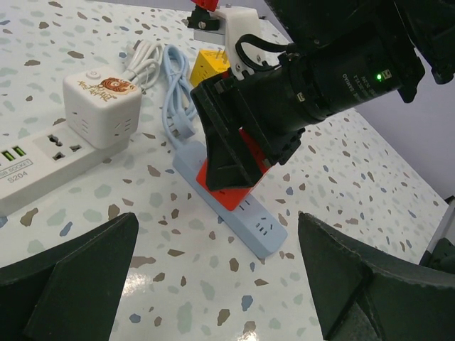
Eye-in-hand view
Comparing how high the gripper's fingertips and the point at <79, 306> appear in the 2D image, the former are higher.
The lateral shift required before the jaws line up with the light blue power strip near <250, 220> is 31 mm to the right.
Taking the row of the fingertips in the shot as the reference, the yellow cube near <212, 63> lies above it.
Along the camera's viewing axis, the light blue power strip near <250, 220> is 333 mm out.
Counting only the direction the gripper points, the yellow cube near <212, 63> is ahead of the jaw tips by 343 mm.
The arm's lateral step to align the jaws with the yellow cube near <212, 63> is 21 mm to the left.
